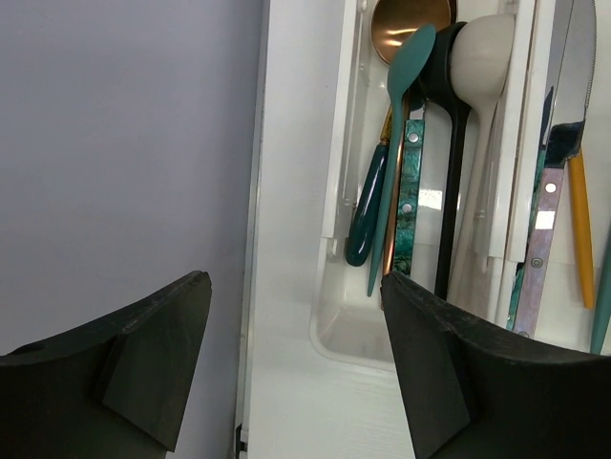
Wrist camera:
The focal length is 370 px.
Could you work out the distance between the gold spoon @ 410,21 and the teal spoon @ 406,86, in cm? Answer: about 4.4 cm
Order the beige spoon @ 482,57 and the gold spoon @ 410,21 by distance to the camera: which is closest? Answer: the beige spoon
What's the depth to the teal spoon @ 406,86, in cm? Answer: about 22.2 cm
